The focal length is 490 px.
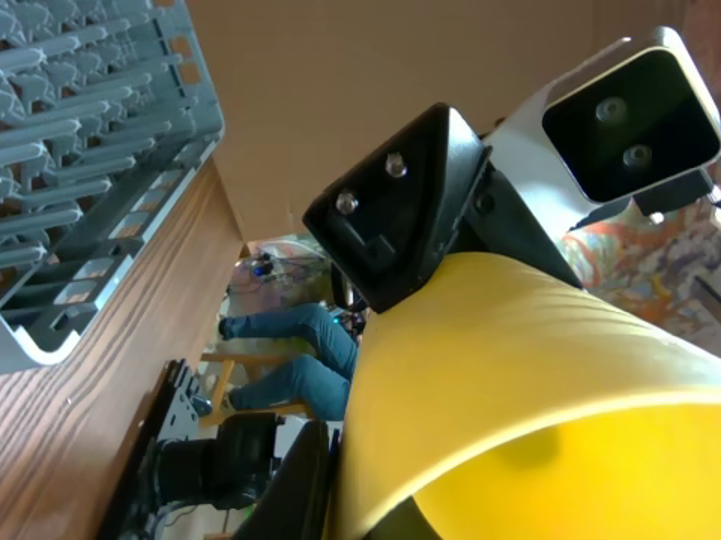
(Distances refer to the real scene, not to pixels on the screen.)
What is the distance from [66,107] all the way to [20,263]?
177mm

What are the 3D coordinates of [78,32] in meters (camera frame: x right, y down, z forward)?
(-0.262, -0.221, 0.439)

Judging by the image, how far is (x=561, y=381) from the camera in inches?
2.29

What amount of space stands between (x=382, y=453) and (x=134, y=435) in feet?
1.793

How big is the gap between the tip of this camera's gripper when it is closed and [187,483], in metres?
0.474

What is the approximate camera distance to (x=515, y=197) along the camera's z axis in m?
0.168

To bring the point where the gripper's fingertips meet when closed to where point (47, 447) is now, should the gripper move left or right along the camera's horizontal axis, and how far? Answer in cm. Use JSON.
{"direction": "left", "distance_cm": 26.3}

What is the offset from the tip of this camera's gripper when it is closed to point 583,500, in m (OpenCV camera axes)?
(0.053, 0.016, 0.012)

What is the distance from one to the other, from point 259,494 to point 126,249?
26.2 cm

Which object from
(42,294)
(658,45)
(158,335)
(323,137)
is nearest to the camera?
(658,45)

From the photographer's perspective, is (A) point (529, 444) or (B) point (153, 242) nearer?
(A) point (529, 444)

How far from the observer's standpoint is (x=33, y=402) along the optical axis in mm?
396

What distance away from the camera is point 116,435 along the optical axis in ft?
1.617

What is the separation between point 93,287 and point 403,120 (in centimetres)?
58.1

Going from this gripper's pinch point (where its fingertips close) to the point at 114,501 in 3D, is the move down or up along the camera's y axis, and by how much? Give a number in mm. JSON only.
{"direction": "down", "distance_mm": 197}

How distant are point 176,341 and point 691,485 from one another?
0.633m

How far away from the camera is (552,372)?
2.38 inches

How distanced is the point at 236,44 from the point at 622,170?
2.284ft

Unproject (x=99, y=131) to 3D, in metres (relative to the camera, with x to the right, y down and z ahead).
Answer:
(-0.275, -0.146, 0.501)

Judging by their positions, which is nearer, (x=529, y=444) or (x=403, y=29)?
(x=529, y=444)

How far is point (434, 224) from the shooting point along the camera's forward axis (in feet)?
0.401

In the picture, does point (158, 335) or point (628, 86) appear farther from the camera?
point (158, 335)

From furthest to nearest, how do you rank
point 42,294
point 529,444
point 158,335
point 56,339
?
point 158,335 > point 42,294 > point 56,339 > point 529,444

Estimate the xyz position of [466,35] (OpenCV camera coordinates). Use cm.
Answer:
(15.8, -35.3, 73.6)

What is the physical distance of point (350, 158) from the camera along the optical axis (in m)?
0.836

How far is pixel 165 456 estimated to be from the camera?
0.509 meters

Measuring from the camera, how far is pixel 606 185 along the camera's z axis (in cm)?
17.2
